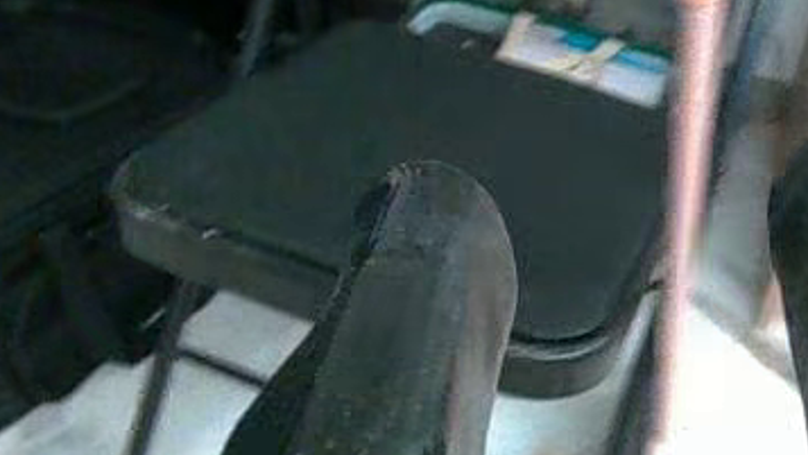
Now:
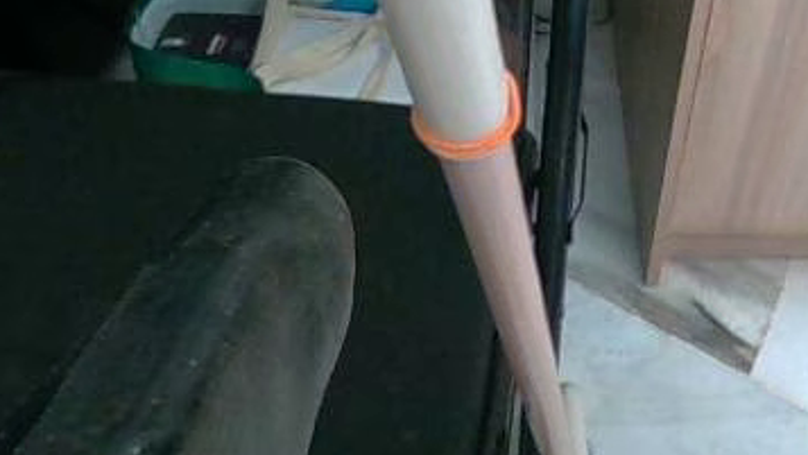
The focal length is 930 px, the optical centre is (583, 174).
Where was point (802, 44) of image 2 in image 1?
out of view
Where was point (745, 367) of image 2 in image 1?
out of view
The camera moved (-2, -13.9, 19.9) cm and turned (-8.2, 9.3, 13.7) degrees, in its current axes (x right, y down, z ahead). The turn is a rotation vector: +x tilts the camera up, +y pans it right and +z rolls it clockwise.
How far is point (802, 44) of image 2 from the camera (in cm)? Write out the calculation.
Match in image 1: out of view, so can't triangulate
Depth ≈ 84.8 cm
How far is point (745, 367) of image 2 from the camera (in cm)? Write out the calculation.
Match in image 1: out of view, so can't triangulate
Depth ≈ 98.1 cm
